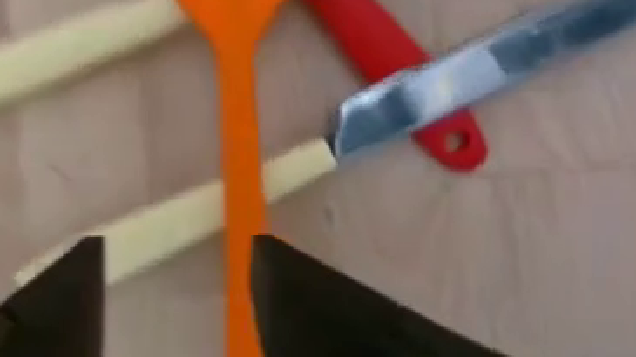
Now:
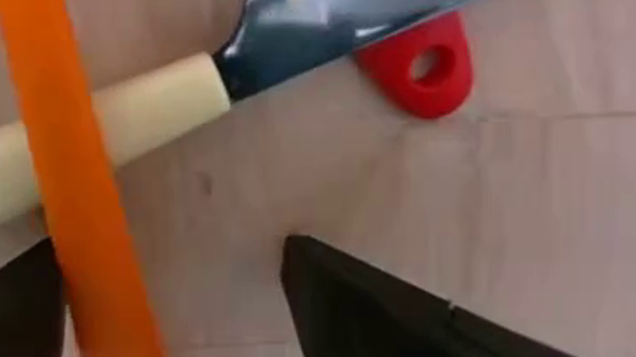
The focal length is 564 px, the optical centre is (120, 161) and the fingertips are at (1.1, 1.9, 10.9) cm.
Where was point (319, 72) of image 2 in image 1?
[392, 147]
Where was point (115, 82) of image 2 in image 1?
[271, 159]
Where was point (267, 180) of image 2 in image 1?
[367, 213]
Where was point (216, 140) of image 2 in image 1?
[332, 189]
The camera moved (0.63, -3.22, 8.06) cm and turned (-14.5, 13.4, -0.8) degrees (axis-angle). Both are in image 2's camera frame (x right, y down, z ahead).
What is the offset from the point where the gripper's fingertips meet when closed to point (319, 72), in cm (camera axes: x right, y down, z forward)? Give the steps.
In image 1: (392, 147)
Lens distortion: small
Corrected for the turn = (392, 147) rotated by (14.5, -13.4, 0.8) degrees = (251, 9)
Shift in x = 251 − 319 = -68 px
Pixels from centre = 251 − 120 = 131 px
Depth = (focal length × move right − pixels from centre × move ahead) ÷ shift = (564 × 0.63 − 131 × 8.06) ÷ (-68) = (355.32 − 1055.86) ÷ (-68) = -700.54 ÷ (-68) = 10.3 cm
Right of the camera = (x − centre x) × depth ÷ focal length = (319 − 120) × 10.3 ÷ 564 = 3.6 cm
Down from the camera = (y − centre y) × depth ÷ focal length = (72 − 161) × 10.3 ÷ 564 = -1.6 cm
From the fingertips = (right, down, depth) − fingertips = (3.6, -1.6, 10.3) − (1.1, 1.9, 10.9) = (2.5, -3.5, -0.6) cm
Between the fingers? no
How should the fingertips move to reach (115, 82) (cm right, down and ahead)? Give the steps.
In image 1: (271, 159)
Lens distortion: small
Corrected for the turn = (271, 159) rotated by (14.5, -13.4, 0.8) degrees = (139, 16)
Shift in y = 16 − 82 = -66 px
Pixels from centre = 16 − 161 = -145 px
Depth = (focal length × move down − pixels from centre × move ahead) ÷ shift = (564 × (-3.22) − (-145) × 8.06) ÷ (-66) = (-1816.08 − (-1168.7)) ÷ (-66) = -647.38 ÷ (-66) = 9.8 cm
Right of the camera = (x − centre x) × depth ÷ focal length = (115 − 120) × 9.8 ÷ 564 = -0.1 cm
Down from the camera = (y − centre y) × depth ÷ focal length = (82 − 161) × 9.8 ÷ 564 = -1.4 cm
From the fingertips = (right, down, depth) − fingertips = (-0.1, -1.4, 9.8) − (1.1, 1.9, 10.9) = (-1.2, -3.3, -1.1) cm
Between the fingers? no
